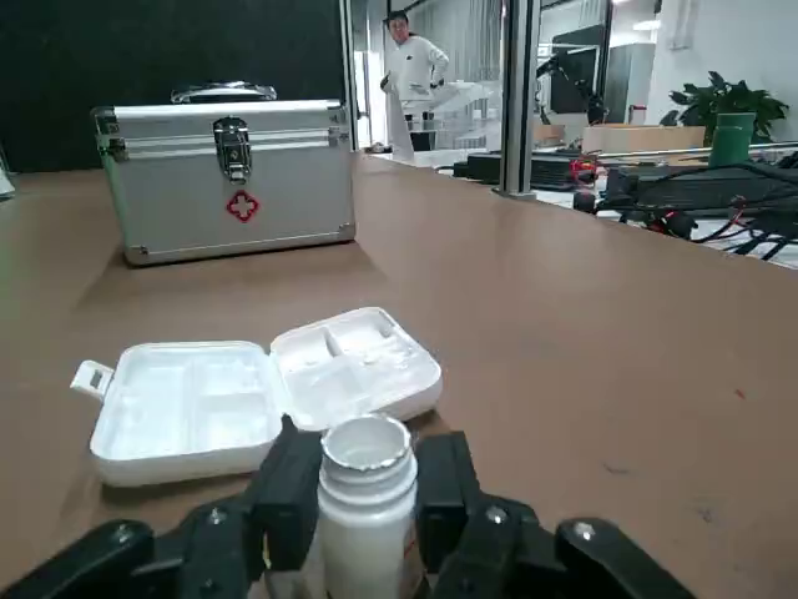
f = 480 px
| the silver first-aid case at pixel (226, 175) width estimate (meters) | 0.154 |
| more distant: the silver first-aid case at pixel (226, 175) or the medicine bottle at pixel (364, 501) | silver first-aid case |
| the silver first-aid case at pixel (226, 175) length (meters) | 0.241 |
